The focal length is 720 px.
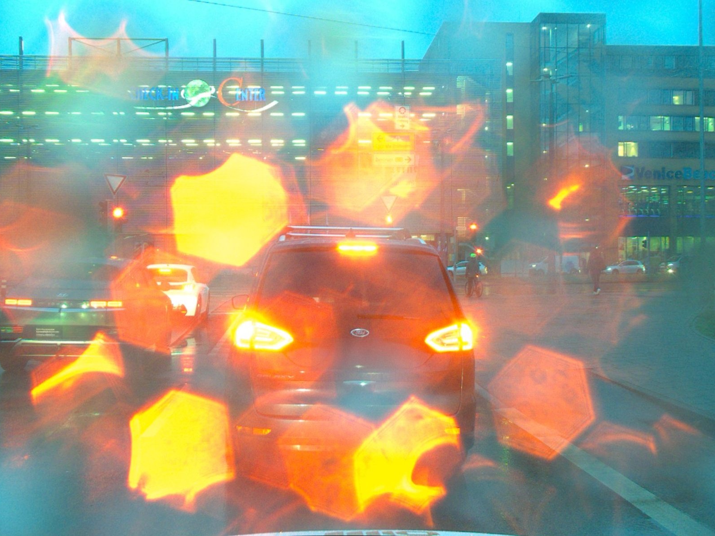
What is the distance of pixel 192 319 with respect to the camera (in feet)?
58.1

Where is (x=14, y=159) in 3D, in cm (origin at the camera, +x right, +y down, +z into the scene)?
(-3795, -1140, 7900)

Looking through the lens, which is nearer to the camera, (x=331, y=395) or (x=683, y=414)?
(x=331, y=395)

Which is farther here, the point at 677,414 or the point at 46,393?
the point at 46,393

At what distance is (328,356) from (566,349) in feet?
27.3

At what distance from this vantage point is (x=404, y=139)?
89.2 feet

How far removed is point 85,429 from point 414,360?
640 cm

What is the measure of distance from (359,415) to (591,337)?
9752mm

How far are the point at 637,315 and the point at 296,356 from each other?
48.0 ft

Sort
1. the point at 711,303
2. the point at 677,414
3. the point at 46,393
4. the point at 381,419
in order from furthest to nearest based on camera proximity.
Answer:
the point at 711,303, the point at 46,393, the point at 677,414, the point at 381,419

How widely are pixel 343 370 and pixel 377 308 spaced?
441 millimetres

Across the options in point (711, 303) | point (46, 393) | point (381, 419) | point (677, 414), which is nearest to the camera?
point (381, 419)

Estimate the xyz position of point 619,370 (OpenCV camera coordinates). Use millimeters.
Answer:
(3629, 1354, 10088)

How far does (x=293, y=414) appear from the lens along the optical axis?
178 inches

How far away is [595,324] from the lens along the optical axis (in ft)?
51.8

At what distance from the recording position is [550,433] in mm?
6931

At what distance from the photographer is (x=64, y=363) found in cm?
954

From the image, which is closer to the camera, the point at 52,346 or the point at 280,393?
the point at 280,393

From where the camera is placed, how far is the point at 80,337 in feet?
31.4

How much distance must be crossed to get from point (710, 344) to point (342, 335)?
9.59 metres

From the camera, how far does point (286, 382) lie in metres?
4.65

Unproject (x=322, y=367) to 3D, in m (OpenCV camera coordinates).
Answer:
(-0.22, 0.61, 4.66)

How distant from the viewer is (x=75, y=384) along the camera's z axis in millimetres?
9549
